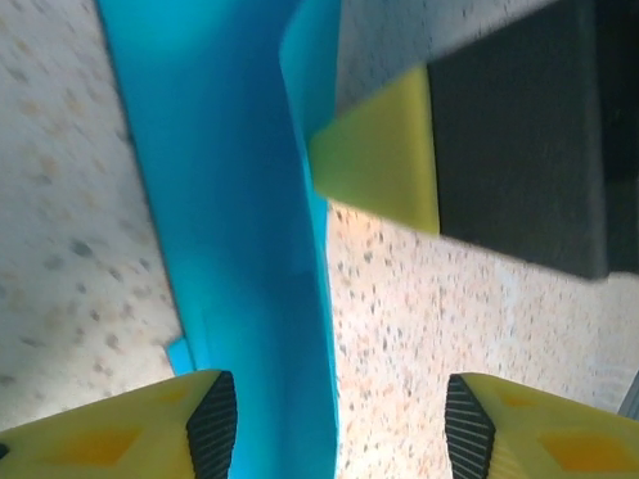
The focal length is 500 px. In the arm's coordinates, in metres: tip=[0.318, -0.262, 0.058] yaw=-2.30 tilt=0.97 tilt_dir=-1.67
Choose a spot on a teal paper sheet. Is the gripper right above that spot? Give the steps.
Teal paper sheet: at (221, 5)
Spot straight below the gripper: (195, 352)
Error right in the image ≈ 0.006 m
Error up in the image ≈ 0.088 m
Image right, in the arm's axes = (cos(yaw), sin(yaw)) = (cos(-2.30), sin(-2.30)) = (-0.666, -0.746)
Image up, in the arm's axes = (-sin(yaw), cos(yaw)) = (0.746, -0.666)
Move = error right × image right + error up × image up = 0.006 × (-0.666, -0.746) + 0.088 × (0.746, -0.666) = (0.062, -0.063) m
Goal = tip + move = (0.318, -0.262) + (0.062, -0.063) = (0.380, -0.325) m
Distance to move = √(0.062² + (-0.063)²) = 0.088 m
Lined up (within 0.02 m)? 0.088 ≥ 0.02, so no
